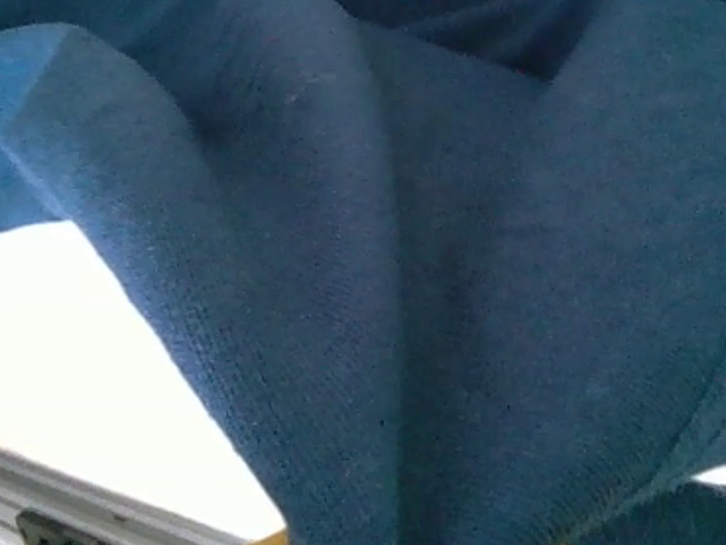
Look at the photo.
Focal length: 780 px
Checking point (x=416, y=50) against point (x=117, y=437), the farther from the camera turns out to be point (x=117, y=437).
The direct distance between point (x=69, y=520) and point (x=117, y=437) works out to 0.136 m.
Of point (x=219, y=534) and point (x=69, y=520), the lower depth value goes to point (x=219, y=534).
